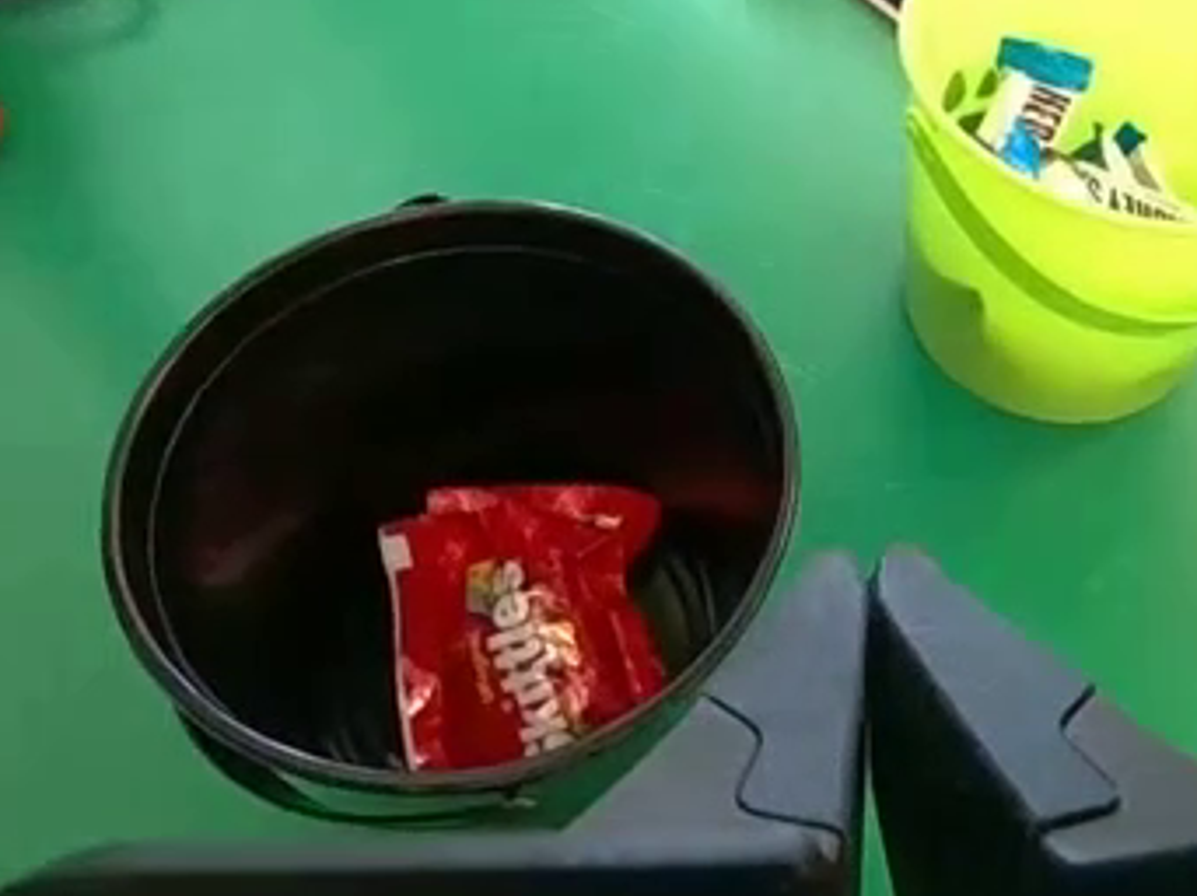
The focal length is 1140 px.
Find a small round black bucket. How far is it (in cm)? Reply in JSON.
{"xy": [484, 344], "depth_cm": 31.6}
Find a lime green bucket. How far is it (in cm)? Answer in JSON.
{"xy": [1076, 299], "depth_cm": 32.2}
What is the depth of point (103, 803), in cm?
30.6
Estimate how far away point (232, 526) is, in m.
0.279
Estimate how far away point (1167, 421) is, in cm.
39.9
